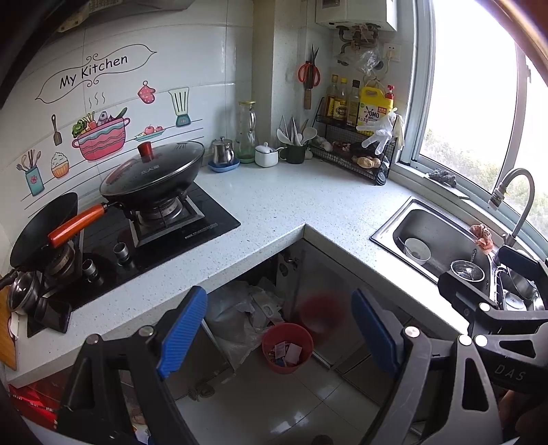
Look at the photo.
the point at (305, 114) behind the point at (154, 101) (depth) (cm) ... 27.8
the point at (374, 125) behind the point at (353, 257) (depth) (cm) ... 18.3
the point at (303, 385) behind the point at (242, 64) (depth) (cm) ... 18.8
camera-to-point at (299, 294) distance (cm) ... 72.0
